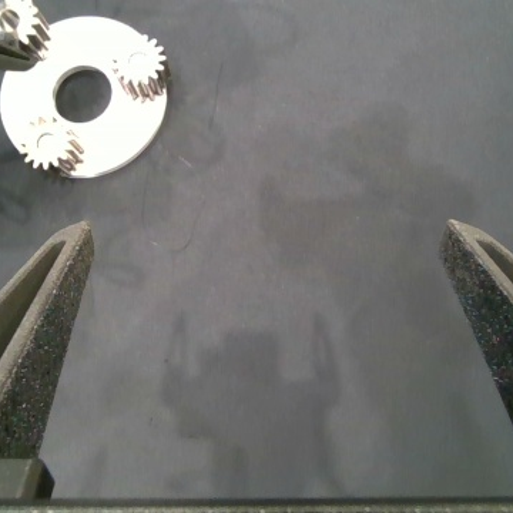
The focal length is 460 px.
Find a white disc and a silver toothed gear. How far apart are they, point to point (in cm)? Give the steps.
White disc: pixel (90, 40), depth ≈ 38.1 cm
Silver toothed gear: pixel (52, 148), depth ≈ 35.0 cm
Offset in the image plane ≈ 9.9 cm
Depth offset = 38.1 - 35.0 = 3.1 cm
Distance = √(offset in the image plane² + depth offset²) = √(9.9² + 3.1²) = 10.4 cm
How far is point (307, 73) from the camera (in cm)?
37.6
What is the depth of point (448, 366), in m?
0.342
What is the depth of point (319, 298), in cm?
35.3
